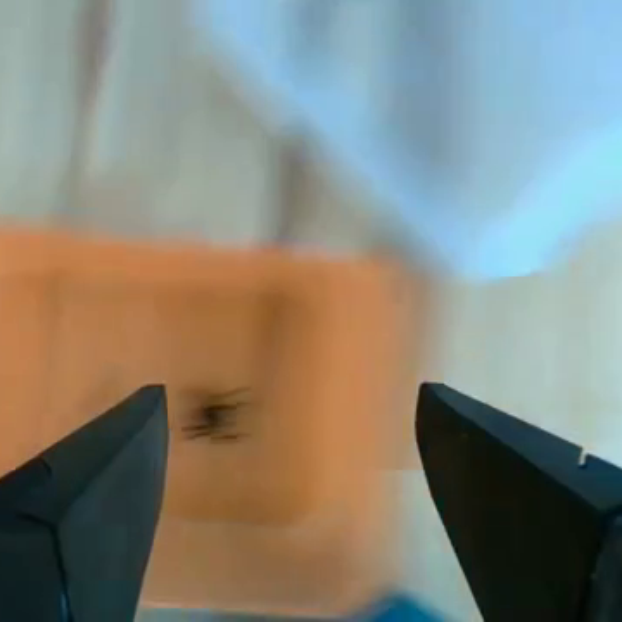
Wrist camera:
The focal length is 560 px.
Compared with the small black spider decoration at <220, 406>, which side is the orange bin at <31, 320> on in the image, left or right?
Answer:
left
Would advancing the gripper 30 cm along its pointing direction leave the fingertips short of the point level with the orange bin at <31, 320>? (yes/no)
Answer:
no
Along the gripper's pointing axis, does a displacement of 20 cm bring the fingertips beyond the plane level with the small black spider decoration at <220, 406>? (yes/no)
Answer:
yes
